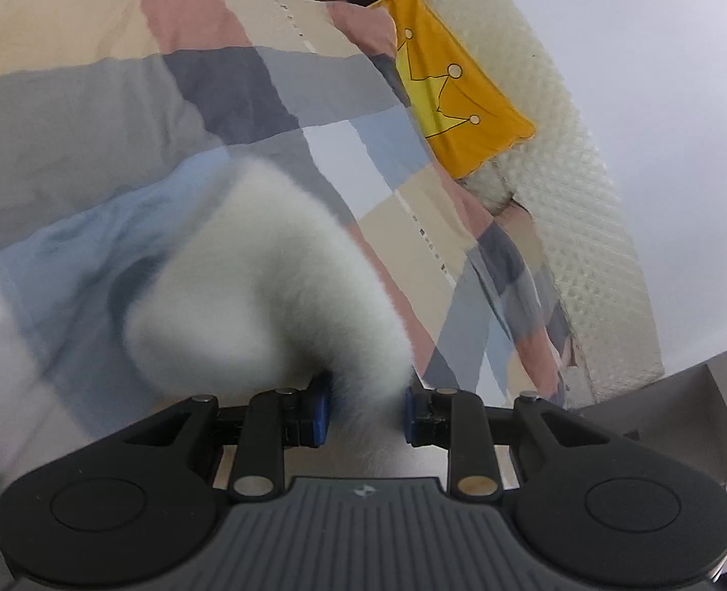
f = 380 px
**Question:** is the yellow crown-print cushion near (459, 103) nearer to camera compared to the bedspread near (113, 93)
Answer yes or no.
**Answer:** no

**Question:** Where along the depth axis is the patchwork quilt near (88, 93), counting from the camera?
**Answer:** roughly 25.4 centimetres

**Question:** What is the distance between the camera and the spot at pixel (371, 133)?
**Answer:** roughly 73.4 centimetres

**Question:** Find the difference in distance from the camera, the spot at pixel (526, 9) versus the spot at pixel (81, 253).
**Answer:** roughly 75.0 centimetres

